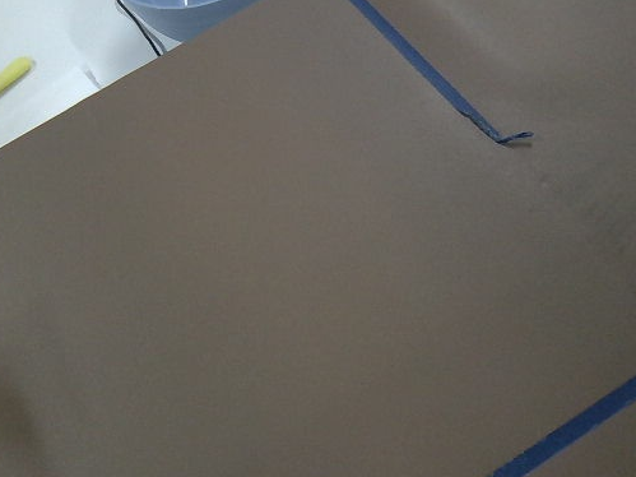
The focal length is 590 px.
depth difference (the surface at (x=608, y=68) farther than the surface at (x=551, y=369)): 8.0 cm.
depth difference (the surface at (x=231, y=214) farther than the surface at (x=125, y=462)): 6.3 cm.
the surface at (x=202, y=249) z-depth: 40.7 cm.
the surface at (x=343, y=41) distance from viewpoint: 46.6 cm.
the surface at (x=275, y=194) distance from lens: 41.6 cm.
